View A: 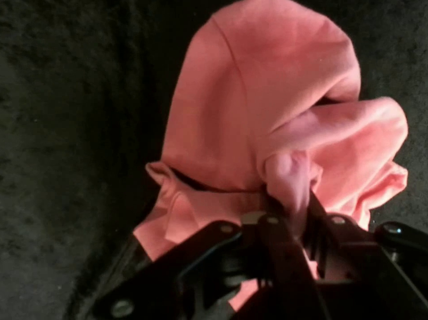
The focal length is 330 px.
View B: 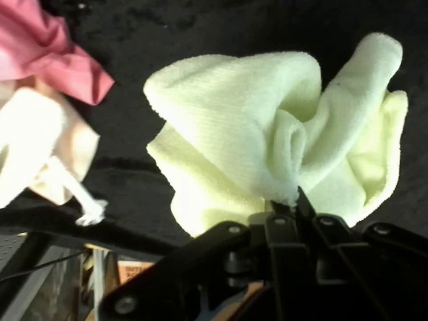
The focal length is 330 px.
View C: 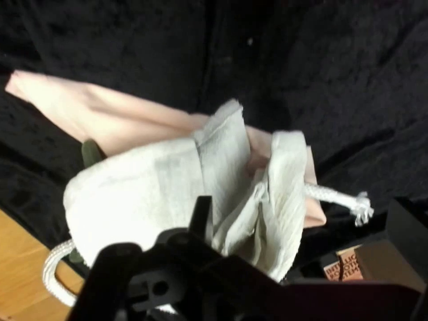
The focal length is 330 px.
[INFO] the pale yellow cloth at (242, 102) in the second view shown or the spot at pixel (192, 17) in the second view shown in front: pale yellow cloth at (242, 102) in the second view shown
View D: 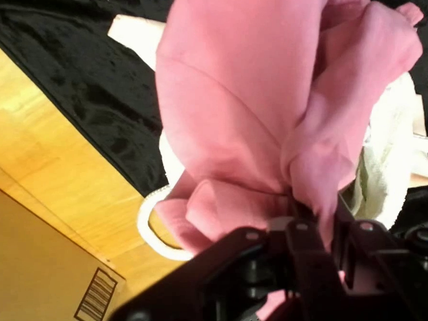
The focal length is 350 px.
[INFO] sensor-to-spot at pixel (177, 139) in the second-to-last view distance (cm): 29.8
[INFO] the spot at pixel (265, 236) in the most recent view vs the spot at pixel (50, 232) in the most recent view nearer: spot at pixel (265, 236) in the most recent view
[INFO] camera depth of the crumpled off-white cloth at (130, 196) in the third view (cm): 29.2
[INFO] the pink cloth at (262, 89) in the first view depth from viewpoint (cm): 14.4
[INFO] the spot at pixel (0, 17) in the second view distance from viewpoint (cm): 25.0
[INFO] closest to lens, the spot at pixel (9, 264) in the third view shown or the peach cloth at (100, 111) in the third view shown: peach cloth at (100, 111) in the third view shown
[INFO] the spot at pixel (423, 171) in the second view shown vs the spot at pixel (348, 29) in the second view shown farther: spot at pixel (423, 171) in the second view shown
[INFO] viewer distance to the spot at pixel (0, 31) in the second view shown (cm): 24.6
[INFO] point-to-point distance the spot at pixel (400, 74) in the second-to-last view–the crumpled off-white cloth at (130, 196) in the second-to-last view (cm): 29.6
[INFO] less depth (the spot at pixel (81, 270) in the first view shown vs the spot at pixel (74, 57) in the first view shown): spot at pixel (74, 57) in the first view shown
